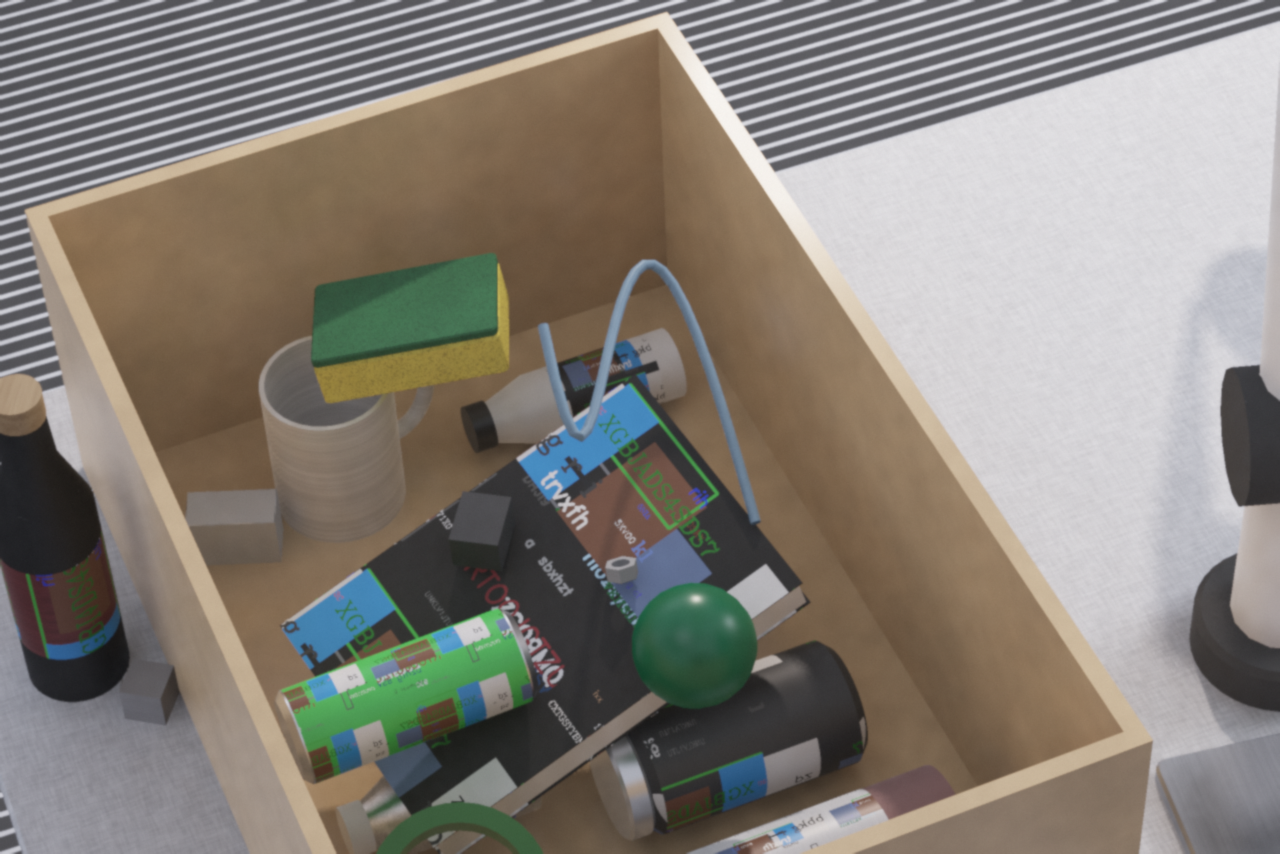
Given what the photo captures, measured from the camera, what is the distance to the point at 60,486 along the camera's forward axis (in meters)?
1.924

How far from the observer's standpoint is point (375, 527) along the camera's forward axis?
2108mm

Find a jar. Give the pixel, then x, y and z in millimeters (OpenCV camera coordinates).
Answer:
(735, 745), at (52, 174, 1914)

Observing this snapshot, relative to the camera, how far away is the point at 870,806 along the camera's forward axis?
1.870 meters

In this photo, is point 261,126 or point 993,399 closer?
point 993,399

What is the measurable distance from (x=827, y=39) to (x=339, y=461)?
4.466ft

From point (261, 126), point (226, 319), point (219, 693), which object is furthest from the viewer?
point (261, 126)

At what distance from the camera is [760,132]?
3.226 m

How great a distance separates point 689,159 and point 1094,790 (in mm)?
549

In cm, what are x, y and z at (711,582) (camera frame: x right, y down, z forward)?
(3.9, 8.5, 190.8)

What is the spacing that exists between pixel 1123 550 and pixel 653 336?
0.316 m

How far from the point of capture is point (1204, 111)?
2.342m

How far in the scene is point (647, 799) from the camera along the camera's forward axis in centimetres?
190.6

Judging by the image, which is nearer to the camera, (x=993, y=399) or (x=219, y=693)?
(x=219, y=693)

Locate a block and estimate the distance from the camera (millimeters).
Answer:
[482,531], 1918 millimeters

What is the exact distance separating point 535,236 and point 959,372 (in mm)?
279

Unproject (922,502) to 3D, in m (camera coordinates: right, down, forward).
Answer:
(0.154, 0.041, 1.901)

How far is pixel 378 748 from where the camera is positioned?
1.849 m

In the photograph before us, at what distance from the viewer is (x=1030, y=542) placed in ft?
6.866
